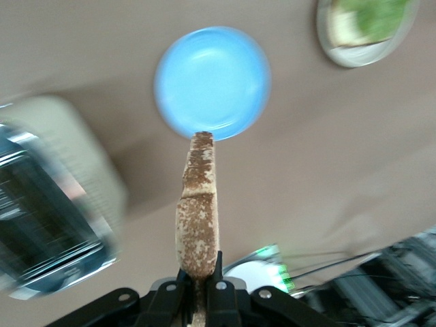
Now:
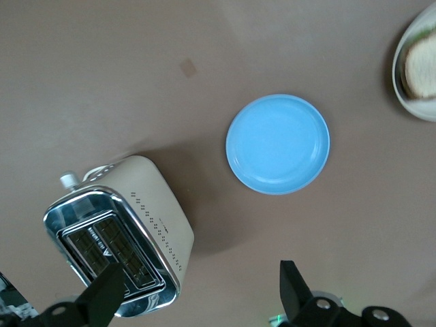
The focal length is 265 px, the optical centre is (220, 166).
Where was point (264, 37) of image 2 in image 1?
out of view
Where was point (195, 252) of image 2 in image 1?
[128, 209]
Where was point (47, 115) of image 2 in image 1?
out of view
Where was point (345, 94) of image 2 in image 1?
[277, 35]
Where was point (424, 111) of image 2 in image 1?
[343, 56]
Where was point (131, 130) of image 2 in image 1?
[31, 63]
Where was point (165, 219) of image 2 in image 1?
[91, 168]
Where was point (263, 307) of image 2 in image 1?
hidden
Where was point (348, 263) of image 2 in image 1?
[278, 206]
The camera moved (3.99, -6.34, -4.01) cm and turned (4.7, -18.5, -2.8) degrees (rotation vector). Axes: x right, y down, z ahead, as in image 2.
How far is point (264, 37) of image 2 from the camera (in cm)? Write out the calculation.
Same point in image 1: out of view, so can't triangulate
Estimated depth ≈ 47.0 cm
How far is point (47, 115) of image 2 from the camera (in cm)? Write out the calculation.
Same point in image 1: out of view, so can't triangulate
Estimated depth ≈ 54.0 cm
